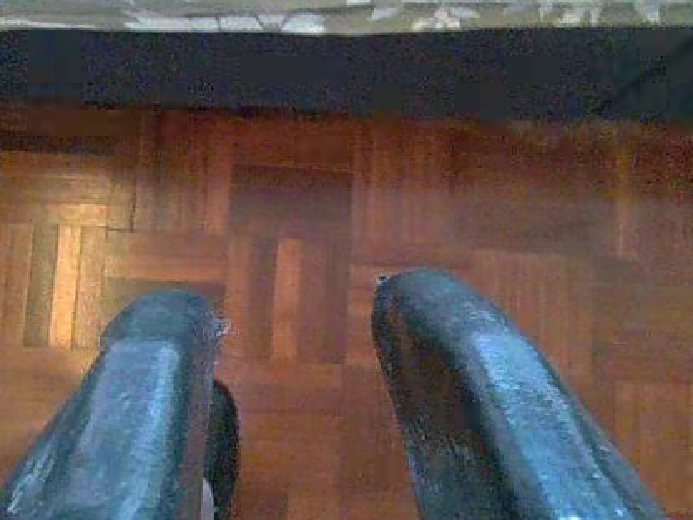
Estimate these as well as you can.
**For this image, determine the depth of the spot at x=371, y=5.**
It's roughly 18.1in from the lens.

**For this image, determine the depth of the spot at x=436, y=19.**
It's roughly 18.8in from the lens.

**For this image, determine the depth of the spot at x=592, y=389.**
It's roughly 29.0in from the lens.

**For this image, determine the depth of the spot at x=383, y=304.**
It's roughly 4.0in from the lens.

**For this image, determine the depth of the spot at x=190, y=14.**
It's roughly 17.7in from the lens.

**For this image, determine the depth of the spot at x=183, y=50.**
It's roughly 20.6in from the lens.

